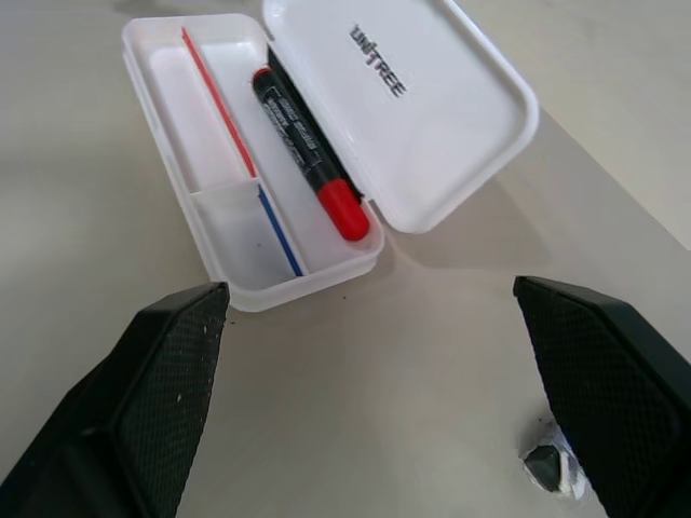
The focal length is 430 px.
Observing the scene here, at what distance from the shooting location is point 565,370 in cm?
8.0

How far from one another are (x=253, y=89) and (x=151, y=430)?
0.775 ft

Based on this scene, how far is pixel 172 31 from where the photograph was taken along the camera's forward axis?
0.259m

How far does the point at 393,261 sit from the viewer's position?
235 millimetres

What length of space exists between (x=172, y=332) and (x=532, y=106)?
0.514ft

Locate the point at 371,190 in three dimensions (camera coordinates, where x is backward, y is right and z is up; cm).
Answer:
(-22.3, 1.7, 3.6)

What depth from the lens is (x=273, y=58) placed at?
0.252m

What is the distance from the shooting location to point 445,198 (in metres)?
0.194

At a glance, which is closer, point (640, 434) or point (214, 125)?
point (640, 434)

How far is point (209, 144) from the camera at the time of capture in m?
0.239

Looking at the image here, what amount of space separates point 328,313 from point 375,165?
0.080 meters

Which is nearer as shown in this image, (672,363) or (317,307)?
(672,363)

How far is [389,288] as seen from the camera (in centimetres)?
22.6

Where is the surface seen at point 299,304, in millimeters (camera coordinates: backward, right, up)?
(-207, -19, -22)

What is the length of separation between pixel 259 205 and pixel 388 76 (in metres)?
0.092

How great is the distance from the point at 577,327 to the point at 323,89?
20.2cm

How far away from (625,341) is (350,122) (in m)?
0.191

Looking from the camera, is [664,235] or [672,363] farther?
[664,235]

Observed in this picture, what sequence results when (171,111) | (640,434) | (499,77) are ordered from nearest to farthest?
(640,434) < (499,77) < (171,111)

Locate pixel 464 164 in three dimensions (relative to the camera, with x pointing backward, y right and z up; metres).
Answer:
(-0.185, 0.055, 0.041)

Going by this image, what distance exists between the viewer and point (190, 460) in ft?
0.249

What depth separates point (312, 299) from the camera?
0.210m

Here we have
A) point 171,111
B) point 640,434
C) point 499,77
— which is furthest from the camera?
point 171,111
